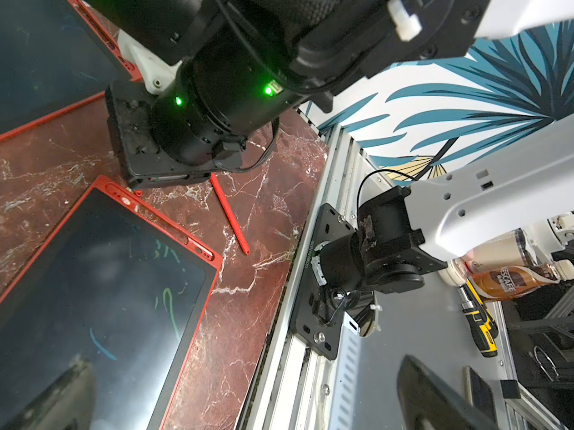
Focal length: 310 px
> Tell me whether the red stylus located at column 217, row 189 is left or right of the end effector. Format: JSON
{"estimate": "left"}
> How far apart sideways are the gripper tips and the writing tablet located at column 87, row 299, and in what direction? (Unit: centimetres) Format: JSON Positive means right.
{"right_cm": -12.2}
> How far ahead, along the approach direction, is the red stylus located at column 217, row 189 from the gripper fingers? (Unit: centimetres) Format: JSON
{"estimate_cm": 26.2}
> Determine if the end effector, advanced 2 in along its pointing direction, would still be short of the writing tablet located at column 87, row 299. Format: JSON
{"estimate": true}
